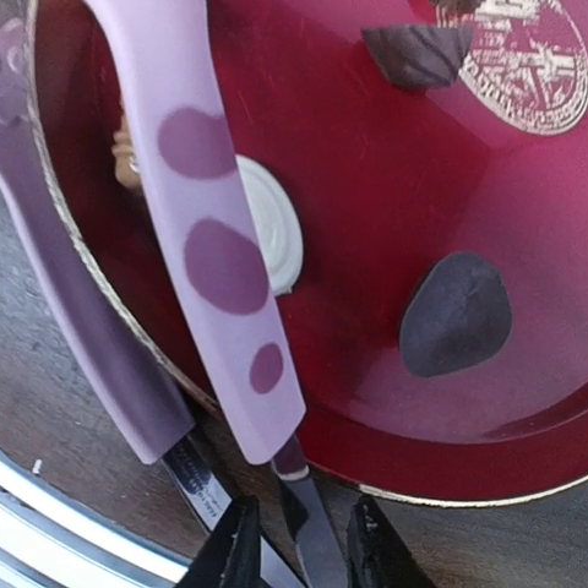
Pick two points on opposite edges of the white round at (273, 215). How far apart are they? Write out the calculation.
Actual size ≈ 3.0 cm
Edges: (260, 165), (293, 285)
Size in pixels = √((293 - 260)² + (285 - 165)²) = 124 px
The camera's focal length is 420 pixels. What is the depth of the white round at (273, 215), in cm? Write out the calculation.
Depth = focal length × actual size / size in pixels = 420 × 3.0 / 124 = 10.2 cm
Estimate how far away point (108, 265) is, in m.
0.083
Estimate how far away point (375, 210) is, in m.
0.112
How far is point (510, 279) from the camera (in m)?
0.121
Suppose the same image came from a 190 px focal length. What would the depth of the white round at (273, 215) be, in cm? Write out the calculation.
Depth = focal length × actual size / size in pixels = 190 × 3.0 / 124 = 4.6 cm
